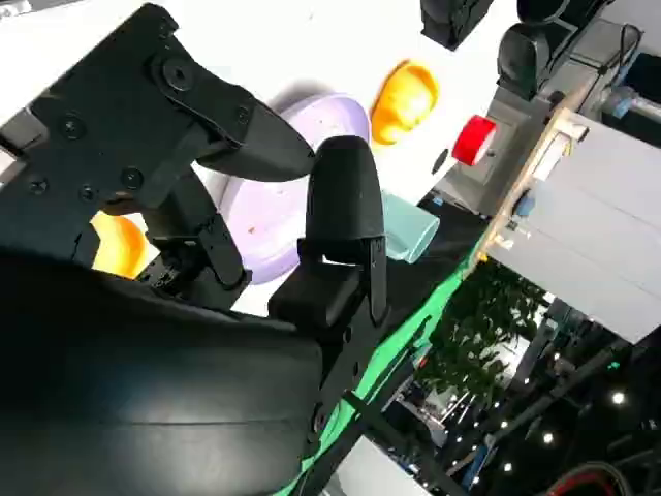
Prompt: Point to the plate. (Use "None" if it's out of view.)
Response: [341, 116]

